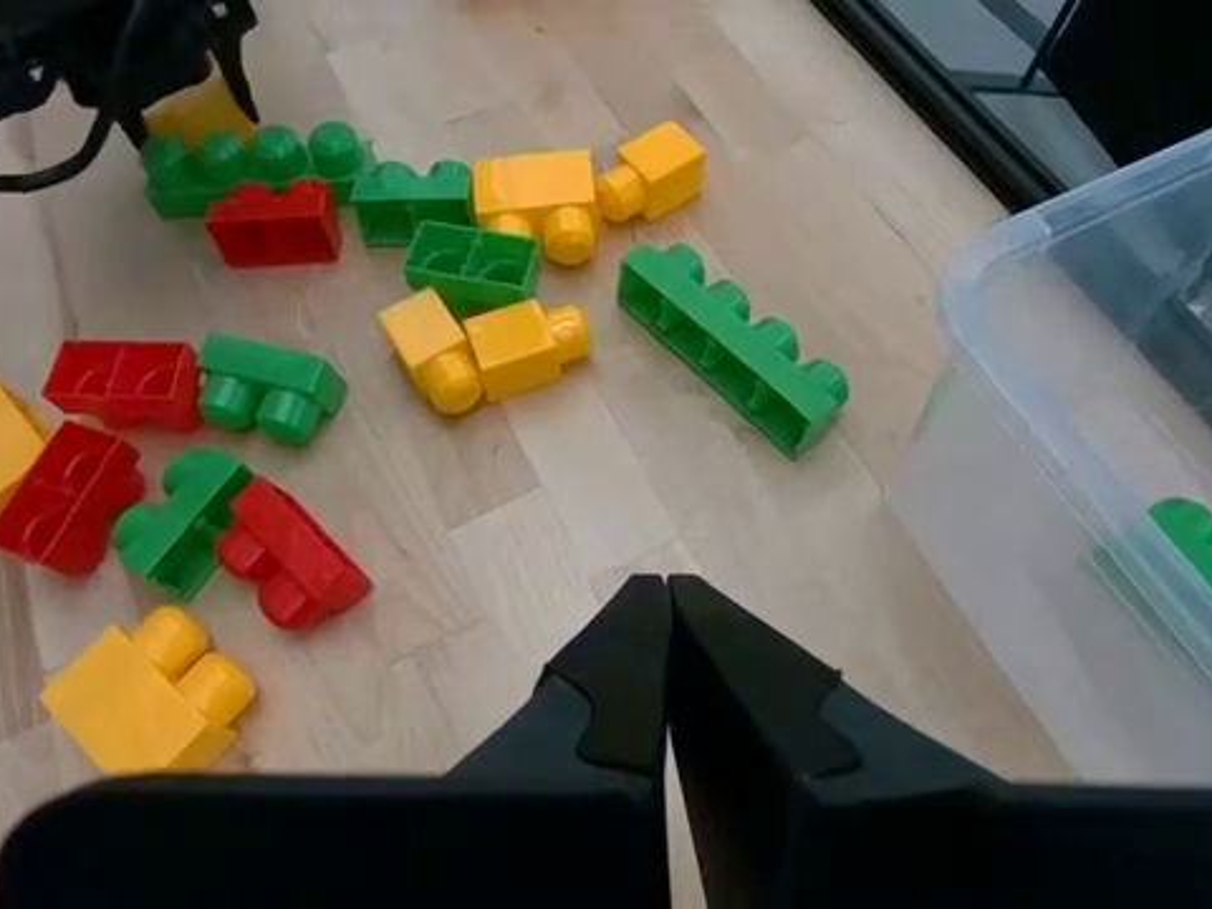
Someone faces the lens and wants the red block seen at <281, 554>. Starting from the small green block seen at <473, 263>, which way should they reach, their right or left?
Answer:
right
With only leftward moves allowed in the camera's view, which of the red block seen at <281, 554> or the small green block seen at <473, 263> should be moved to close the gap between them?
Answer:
the small green block
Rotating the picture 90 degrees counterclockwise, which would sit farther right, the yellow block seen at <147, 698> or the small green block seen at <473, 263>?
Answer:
the yellow block
